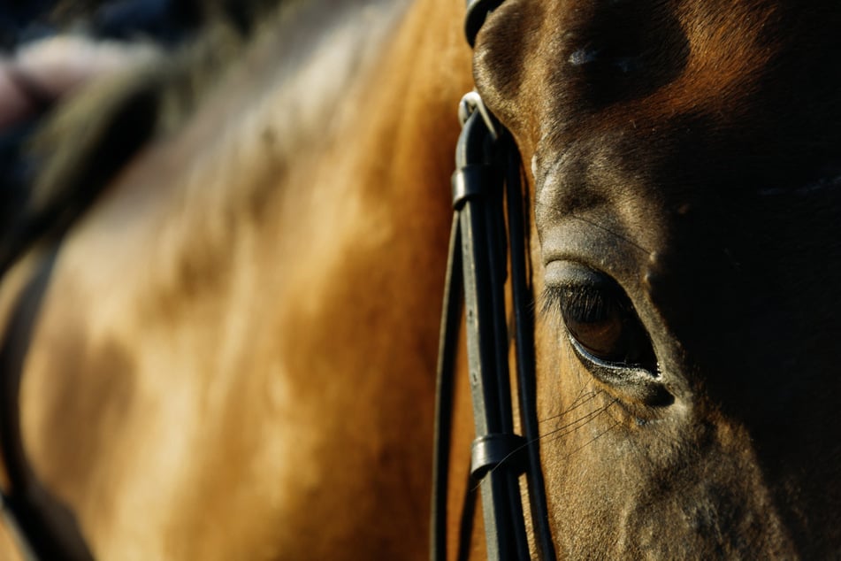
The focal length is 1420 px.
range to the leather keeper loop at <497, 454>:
552 mm.
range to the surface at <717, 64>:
471 mm.
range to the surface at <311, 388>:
708 mm.
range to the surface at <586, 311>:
483 mm.
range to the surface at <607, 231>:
471 mm.
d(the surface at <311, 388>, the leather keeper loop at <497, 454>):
178 mm.
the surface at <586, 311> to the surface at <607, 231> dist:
30 mm.
